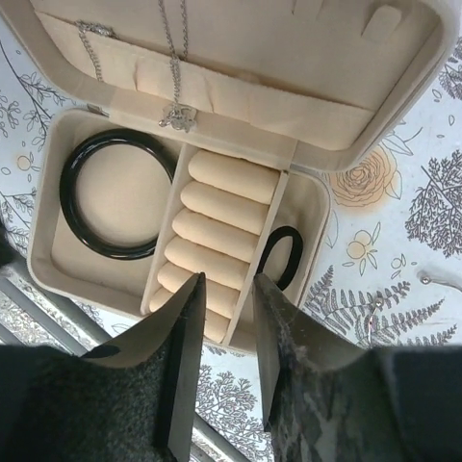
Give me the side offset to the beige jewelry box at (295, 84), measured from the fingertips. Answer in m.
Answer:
0.027 metres right
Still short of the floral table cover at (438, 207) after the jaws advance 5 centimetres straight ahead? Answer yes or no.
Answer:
Yes
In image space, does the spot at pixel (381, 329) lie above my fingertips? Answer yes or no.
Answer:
No
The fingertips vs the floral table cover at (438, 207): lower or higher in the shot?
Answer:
Lower
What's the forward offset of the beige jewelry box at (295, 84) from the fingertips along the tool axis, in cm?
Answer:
6.5 centimetres
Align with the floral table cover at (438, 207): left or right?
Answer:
Right
